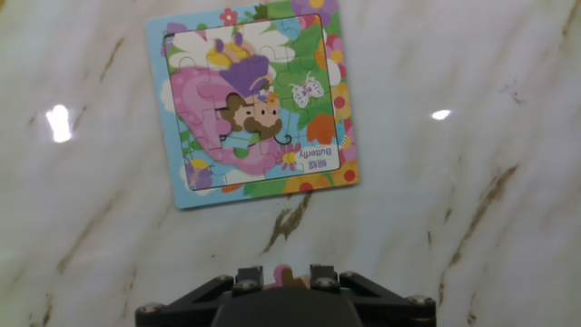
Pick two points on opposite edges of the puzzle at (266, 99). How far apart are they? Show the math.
Real size ≈ 14.7 cm
Edges: (160, 114), (347, 88)
Apparent size = √((347 − 160)² + (114 − 88)²) = 189 px
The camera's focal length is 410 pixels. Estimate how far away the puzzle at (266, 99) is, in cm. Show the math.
Distance from the camera = focal length × real size ÷ apparent size = 410 × 14.7 ÷ 189 = 31.9 cm
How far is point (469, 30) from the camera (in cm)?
32.3
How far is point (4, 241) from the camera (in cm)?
32.8
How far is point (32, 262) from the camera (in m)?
0.33
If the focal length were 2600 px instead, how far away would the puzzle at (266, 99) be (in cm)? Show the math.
Distance from the camera = focal length × real size ÷ apparent size = 2600 × 14.7 ÷ 189 = 202.2 cm
